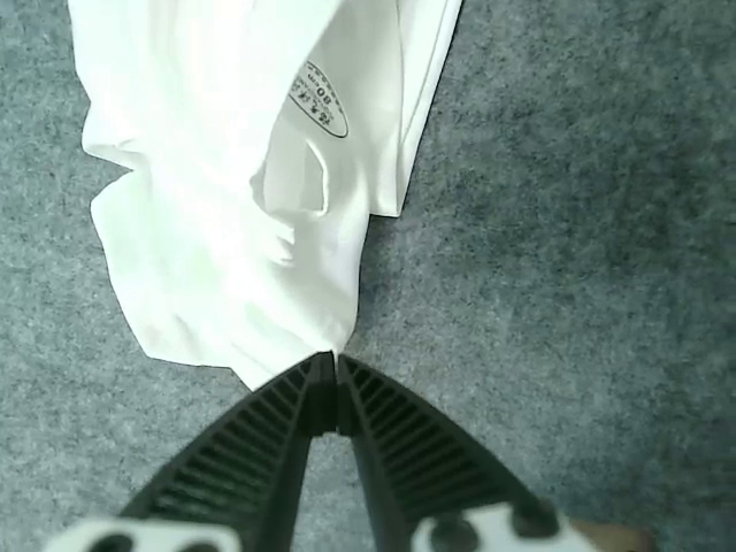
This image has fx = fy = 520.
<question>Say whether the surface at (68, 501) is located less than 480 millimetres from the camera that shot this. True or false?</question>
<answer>True</answer>
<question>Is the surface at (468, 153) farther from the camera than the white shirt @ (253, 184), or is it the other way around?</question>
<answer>The surface at (468, 153)</answer>
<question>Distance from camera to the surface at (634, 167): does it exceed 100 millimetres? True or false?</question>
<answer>True</answer>
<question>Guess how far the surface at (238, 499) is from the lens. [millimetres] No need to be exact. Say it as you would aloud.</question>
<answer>Eighty millimetres</answer>
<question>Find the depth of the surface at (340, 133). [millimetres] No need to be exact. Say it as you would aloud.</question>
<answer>One hundred seventy-one millimetres</answer>
